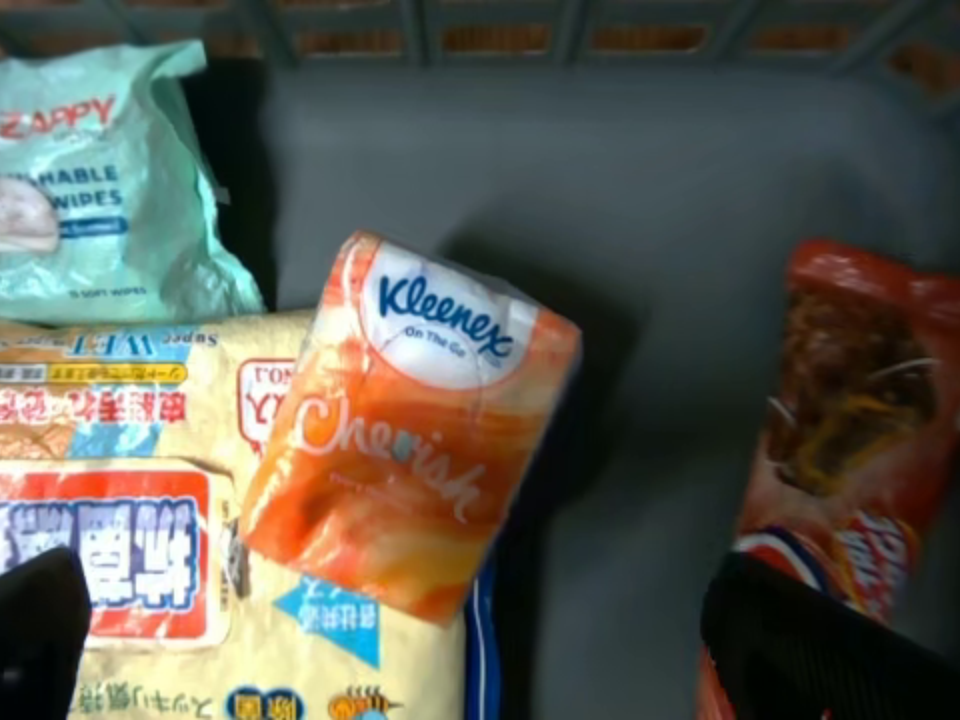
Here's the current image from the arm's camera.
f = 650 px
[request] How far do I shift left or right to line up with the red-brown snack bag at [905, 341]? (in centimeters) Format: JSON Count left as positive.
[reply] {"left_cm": -12.2}
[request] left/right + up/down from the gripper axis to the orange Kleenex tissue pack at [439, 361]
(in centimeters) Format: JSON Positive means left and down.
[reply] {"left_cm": -1.0, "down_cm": -1.4}
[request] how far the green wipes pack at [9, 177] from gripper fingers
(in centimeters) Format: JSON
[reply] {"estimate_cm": 14.1}
